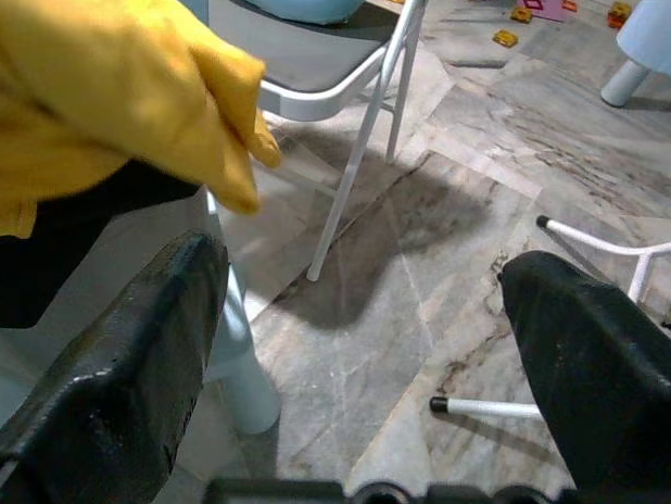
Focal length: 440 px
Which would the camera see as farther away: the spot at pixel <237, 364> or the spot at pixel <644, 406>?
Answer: Of the spot at pixel <237, 364> and the spot at pixel <644, 406>, the camera is farther from the spot at pixel <237, 364>.
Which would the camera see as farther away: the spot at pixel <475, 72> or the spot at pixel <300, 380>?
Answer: Of the spot at pixel <475, 72> and the spot at pixel <300, 380>, the camera is farther from the spot at pixel <475, 72>.
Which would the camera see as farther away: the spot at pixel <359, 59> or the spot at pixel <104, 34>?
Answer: Of the spot at pixel <359, 59> and the spot at pixel <104, 34>, the camera is farther from the spot at pixel <359, 59>.
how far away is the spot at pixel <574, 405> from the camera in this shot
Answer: From the lens, the spot at pixel <574, 405> is about 75 mm away.
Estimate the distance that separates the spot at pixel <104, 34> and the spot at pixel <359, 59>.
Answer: A string stretched from the spot at pixel <104, 34> to the spot at pixel <359, 59> would measure 534 mm.
